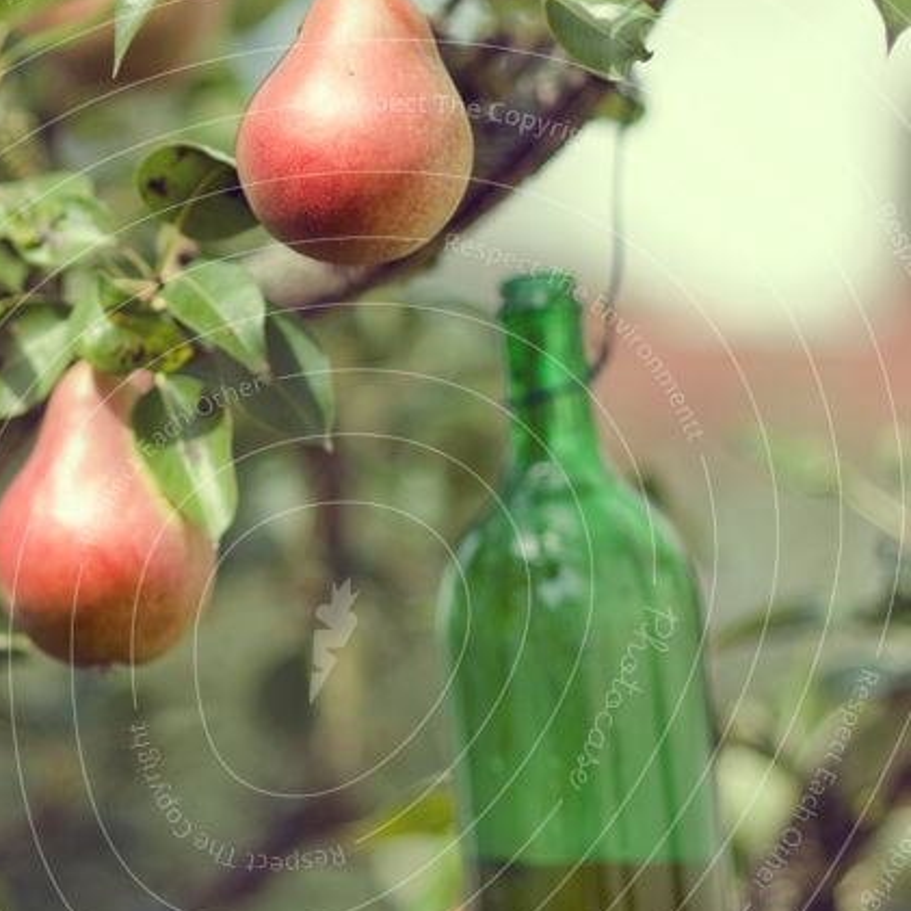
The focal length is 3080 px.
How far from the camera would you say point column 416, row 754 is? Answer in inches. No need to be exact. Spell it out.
Fifty-one inches

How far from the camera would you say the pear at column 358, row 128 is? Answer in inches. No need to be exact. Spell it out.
Thirty-three inches

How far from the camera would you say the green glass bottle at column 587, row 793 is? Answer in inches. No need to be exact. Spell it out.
Forty inches

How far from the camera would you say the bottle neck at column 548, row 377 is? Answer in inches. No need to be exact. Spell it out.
Forty inches

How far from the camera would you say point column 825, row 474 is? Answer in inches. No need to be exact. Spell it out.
Forty-four inches

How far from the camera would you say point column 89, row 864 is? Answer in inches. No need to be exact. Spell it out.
Fifty inches

